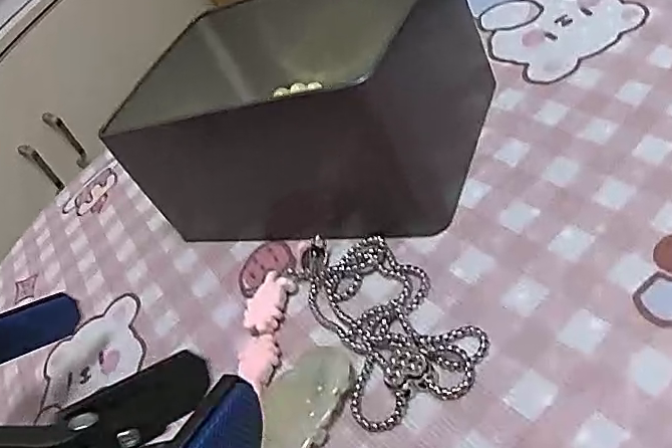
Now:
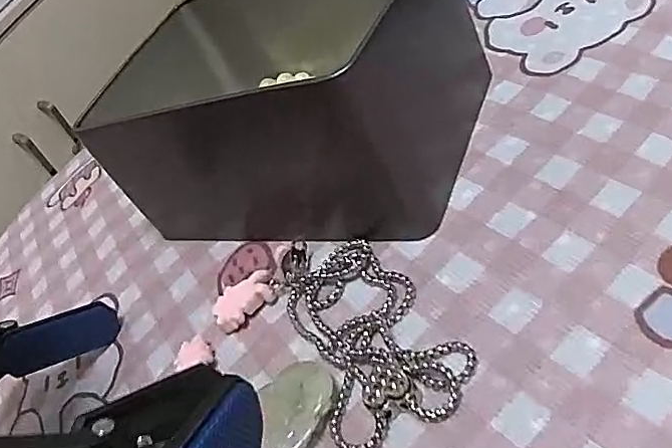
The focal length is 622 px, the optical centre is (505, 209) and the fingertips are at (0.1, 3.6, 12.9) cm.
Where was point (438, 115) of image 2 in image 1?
[447, 121]
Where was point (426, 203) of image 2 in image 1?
[438, 202]
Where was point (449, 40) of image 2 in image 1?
[457, 51]
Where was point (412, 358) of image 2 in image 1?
[428, 342]
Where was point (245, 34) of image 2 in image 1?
[259, 46]
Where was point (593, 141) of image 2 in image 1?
[592, 143]
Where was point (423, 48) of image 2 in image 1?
[433, 59]
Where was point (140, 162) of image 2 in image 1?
[162, 167]
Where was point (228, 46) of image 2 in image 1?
[243, 57]
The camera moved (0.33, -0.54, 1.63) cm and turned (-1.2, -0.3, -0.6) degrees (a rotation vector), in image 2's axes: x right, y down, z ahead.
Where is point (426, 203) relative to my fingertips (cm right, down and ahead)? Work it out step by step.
In image 1: (438, 202)
Lens distortion: small
With the camera's turn undone = (438, 202) rotated by (1.2, 0.3, 0.6) degrees = (441, 188)
Shift in x = 441 - 426 = 15 px
Pixels from centre = 441 - 505 = -64 px
Depth = (focal length · move right - pixels from centre · move ahead) / shift = (622 · 0.33 - (-64) · 1.63) / 15 = (205.26 - (-104.32)) / 15 = 309.58 / 15 = 20.6 cm
Right of the camera = (x - centre x) · depth / focal length = (426 - 505) · 20.6 / 622 = -2.6 cm
Down from the camera = (y - centre y) · depth / focal length = (203 - 209) · 20.6 / 622 = -0.2 cm
Offset = (right, down, depth) - fingertips = (-2.6, -0.2, 20.6) - (0.1, 3.6, 12.9) = (-2.7, -3.8, 7.7) cm
Would the fingertips close on that exact spot? no
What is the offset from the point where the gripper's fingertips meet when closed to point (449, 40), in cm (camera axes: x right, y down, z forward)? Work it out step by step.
In image 1: (457, 51)
Lens distortion: too large to triangulate
Depth by eye ≈ 21.7 cm
Right of the camera = (x - centre x) · depth / focal length = (449 - 505) · 21.7 / 622 = -2.0 cm
Down from the camera = (y - centre y) · depth / focal length = (40 - 209) · 21.7 / 622 = -5.9 cm
Offset = (right, down, depth) - fingertips = (-2.0, -5.9, 21.7) - (0.1, 3.6, 12.9) = (-2.1, -9.5, 8.8) cm
Would the fingertips close on that exact spot? no
